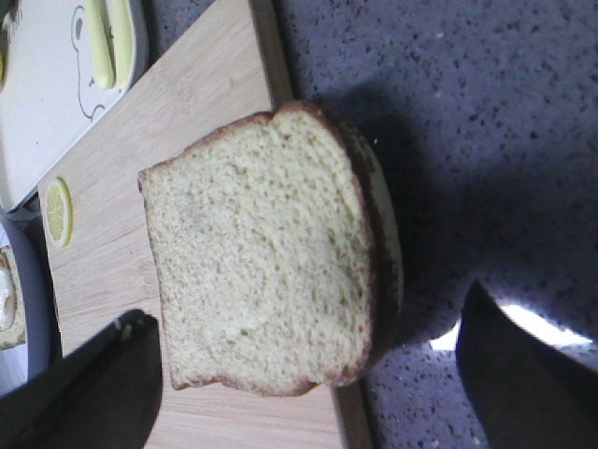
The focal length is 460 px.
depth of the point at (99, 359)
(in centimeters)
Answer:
roughly 8.8 centimeters
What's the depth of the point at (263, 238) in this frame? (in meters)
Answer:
roughly 0.182 meters
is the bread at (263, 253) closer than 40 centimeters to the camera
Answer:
yes
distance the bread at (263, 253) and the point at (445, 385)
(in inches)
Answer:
roughly 3.2 inches
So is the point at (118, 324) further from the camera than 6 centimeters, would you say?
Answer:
yes
